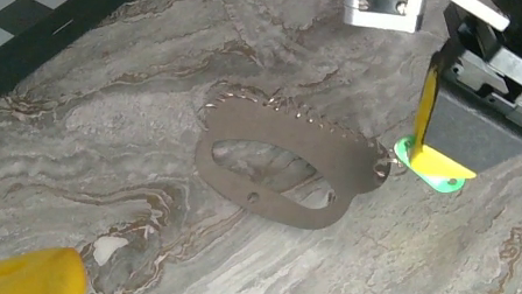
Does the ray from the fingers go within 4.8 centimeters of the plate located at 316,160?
No
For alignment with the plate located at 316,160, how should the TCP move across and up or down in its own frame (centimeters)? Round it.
Right by 1 centimeter, then down by 11 centimeters
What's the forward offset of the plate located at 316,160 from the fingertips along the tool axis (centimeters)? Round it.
About 22 centimeters
